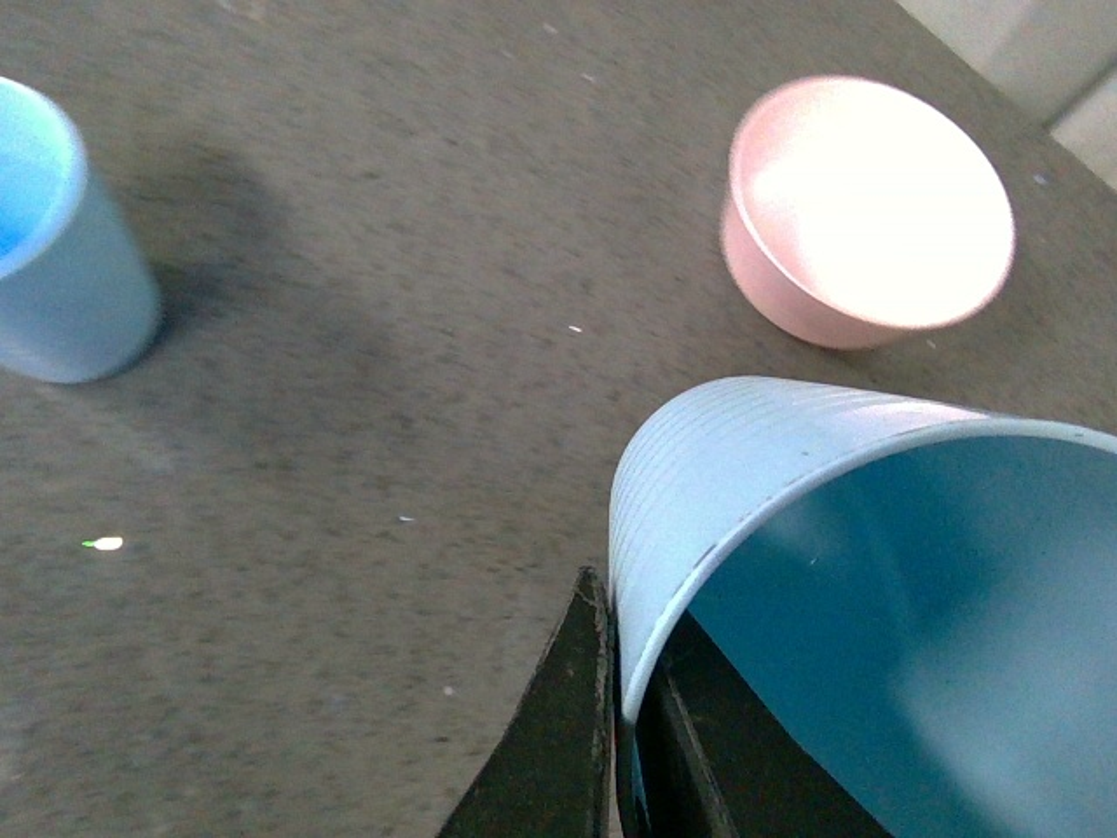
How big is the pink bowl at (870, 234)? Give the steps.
Real span: about 12.1 cm
Edge pixels: (723, 212), (1011, 212)
Span in the image = 1011 - 723 = 288 px
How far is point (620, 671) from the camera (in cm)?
7.9
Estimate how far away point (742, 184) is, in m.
0.291
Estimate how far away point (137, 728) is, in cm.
21.7
